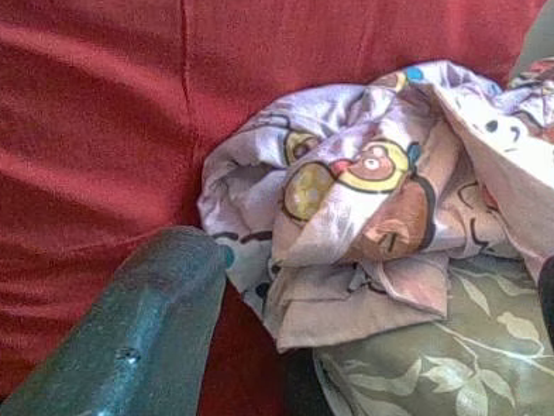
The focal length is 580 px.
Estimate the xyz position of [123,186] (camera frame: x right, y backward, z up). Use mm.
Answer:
(-157, -612, 21)

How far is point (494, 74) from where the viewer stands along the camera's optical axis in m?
0.962

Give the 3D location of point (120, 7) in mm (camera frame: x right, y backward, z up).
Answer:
(-126, -490, 163)

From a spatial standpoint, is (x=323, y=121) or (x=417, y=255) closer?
(x=417, y=255)

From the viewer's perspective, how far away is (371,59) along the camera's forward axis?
752 millimetres

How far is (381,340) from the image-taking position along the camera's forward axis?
0.554m

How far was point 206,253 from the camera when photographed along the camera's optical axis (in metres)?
0.096

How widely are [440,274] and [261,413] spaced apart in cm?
45.2

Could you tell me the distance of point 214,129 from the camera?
66.2cm

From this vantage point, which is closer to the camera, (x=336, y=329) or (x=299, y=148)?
(x=336, y=329)

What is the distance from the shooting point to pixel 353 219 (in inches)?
21.33

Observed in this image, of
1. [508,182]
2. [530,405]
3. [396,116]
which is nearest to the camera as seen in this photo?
[530,405]

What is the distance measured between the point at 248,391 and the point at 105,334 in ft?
2.678

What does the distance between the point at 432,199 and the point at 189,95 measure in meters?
0.267

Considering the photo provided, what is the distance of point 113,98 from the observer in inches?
21.24

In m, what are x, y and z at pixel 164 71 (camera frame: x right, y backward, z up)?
(-0.104, -0.557, 0.128)

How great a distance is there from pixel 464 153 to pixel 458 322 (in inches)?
7.20

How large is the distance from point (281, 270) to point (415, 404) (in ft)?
0.637

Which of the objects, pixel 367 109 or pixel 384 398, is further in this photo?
pixel 367 109

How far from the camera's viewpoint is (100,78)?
519 mm

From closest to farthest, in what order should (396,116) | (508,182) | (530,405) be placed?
(530,405), (508,182), (396,116)

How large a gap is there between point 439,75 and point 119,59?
49.7 cm

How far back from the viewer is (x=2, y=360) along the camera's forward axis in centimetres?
66.4
